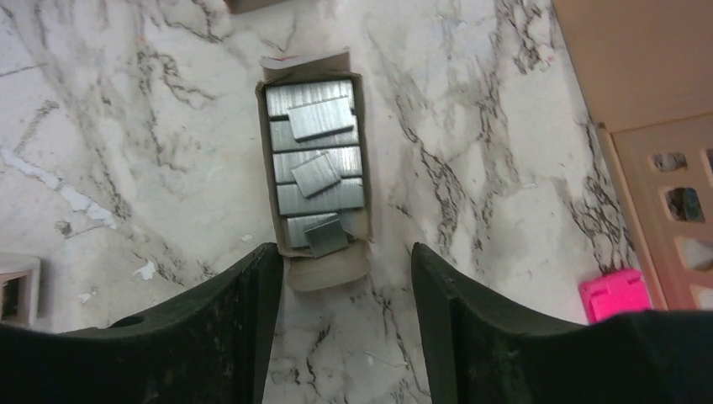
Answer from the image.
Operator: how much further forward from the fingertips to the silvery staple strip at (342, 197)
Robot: 1.2 centimeters
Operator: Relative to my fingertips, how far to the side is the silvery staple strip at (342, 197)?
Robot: Left: 0.1 centimeters
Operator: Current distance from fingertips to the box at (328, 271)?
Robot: 1.2 centimeters
